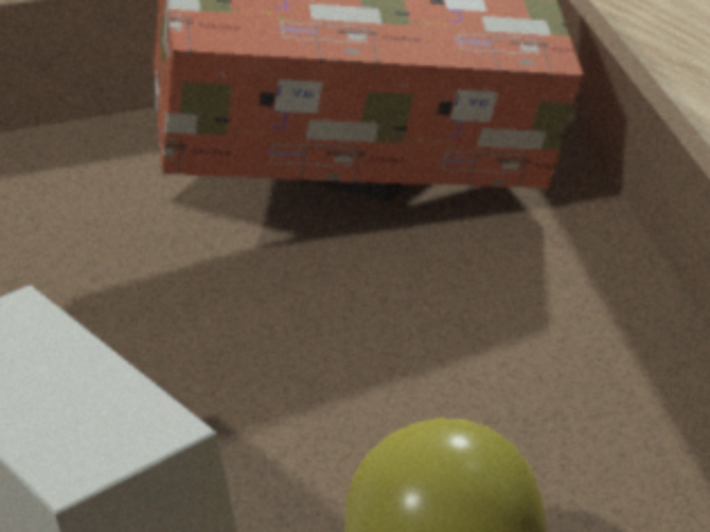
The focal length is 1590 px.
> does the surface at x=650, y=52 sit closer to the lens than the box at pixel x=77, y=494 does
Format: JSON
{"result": false}
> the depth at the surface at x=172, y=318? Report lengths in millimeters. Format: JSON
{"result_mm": 724}
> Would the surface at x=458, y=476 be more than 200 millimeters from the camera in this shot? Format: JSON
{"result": true}
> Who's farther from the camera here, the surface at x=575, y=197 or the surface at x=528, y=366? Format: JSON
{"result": "surface at x=575, y=197"}
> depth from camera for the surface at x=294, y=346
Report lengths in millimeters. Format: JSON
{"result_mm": 692}
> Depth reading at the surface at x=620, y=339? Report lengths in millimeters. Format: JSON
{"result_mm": 664}
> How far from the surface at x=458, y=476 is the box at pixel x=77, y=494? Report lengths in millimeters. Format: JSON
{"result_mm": 113}
